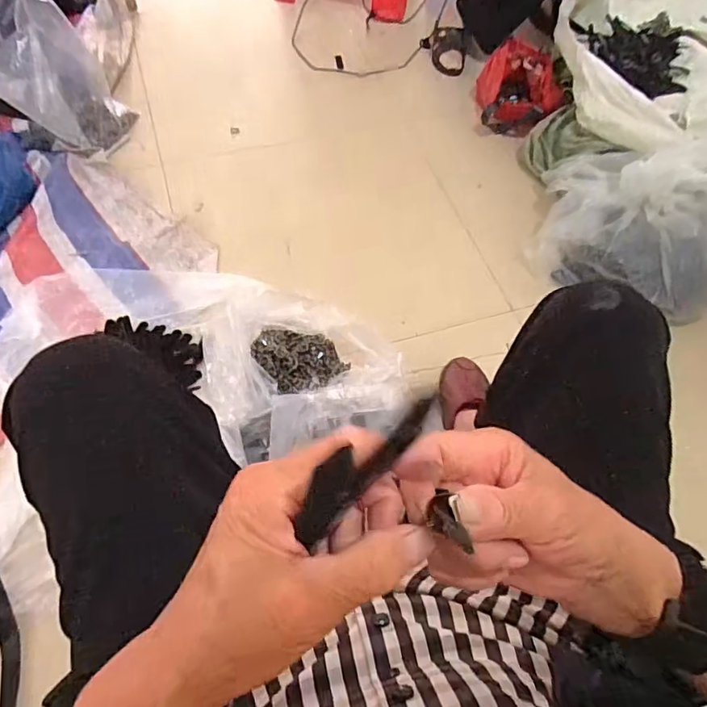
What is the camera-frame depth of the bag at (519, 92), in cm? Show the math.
Edge pixels: (514, 37), (514, 135)
Actual span parallel to the image plane ~ 24.1 cm
Apparent span = 135 - 37 = 98 px
Focal length ~ 520 px
Depth = focal length * actual span / apparent span = 520 * 24.1 / 98 = 127.9 cm
